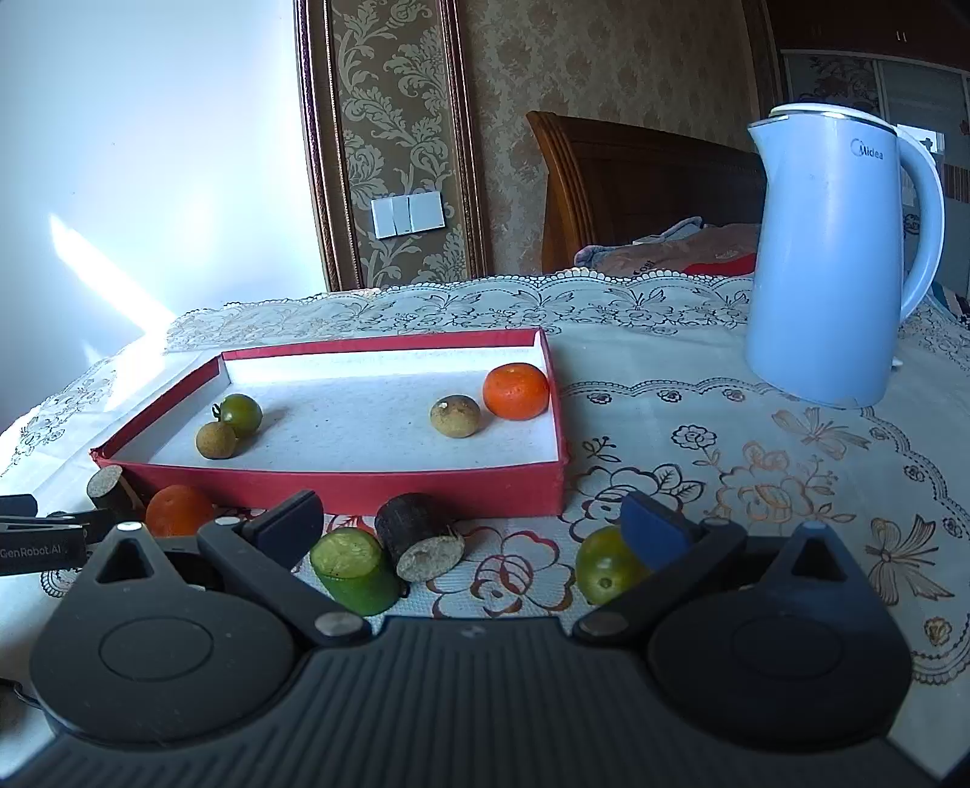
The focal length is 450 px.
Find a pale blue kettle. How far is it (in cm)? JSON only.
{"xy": [830, 296], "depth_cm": 25.2}
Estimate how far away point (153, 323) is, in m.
0.797
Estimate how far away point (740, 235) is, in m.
1.376
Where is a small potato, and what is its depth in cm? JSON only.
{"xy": [456, 414], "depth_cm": 27.7}
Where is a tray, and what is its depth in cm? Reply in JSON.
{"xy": [345, 430], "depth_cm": 31.3}
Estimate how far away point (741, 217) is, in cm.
173.9
